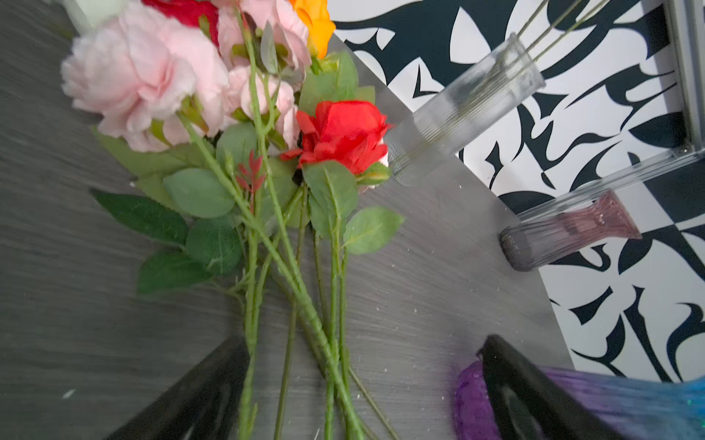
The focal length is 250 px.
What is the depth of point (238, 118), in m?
0.187
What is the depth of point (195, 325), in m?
0.147
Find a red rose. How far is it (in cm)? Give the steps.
Location: (343, 133)
Endpoints: (333, 159), (344, 101)
Span in the image = √((344 − 333)² + (159 − 101)²) = 59 px
Actual span ≈ 4.3 cm
Distance from the camera = focal length × actual span / span in the image = 250 × 4.3 / 59 = 18.2 cm
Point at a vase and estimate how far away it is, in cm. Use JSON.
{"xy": [534, 243], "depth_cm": 53.5}
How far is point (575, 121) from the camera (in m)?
0.594
